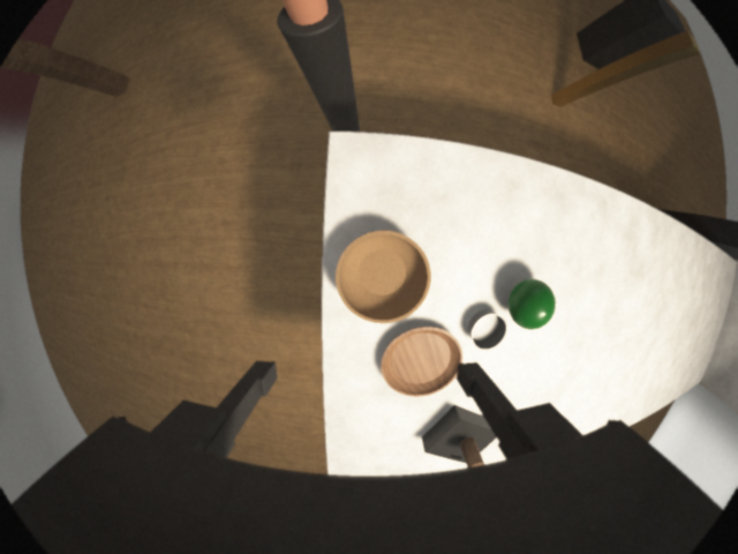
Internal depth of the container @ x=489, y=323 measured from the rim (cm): 2
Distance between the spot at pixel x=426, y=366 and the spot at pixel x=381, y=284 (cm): 14
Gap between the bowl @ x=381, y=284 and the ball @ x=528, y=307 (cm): 11
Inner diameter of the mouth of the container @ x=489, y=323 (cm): 5
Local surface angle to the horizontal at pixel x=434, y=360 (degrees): 0
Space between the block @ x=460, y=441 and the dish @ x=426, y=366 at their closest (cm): 6
